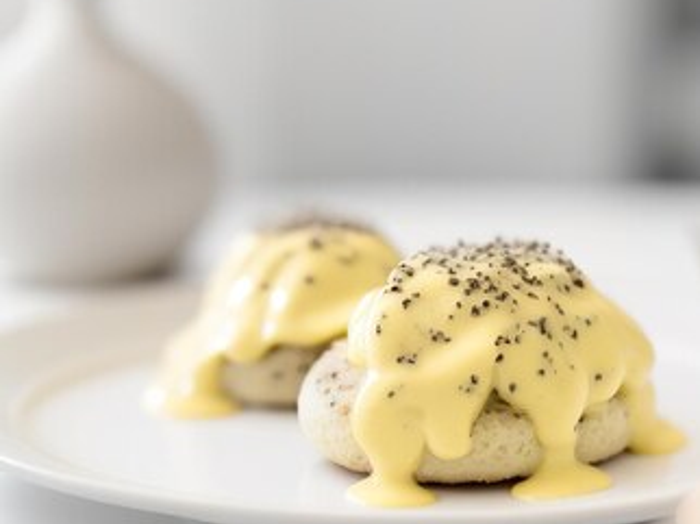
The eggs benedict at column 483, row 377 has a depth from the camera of 64.7 centimetres.
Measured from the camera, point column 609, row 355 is 66.8 centimetres away.
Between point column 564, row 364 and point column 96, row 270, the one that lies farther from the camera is point column 96, row 270.
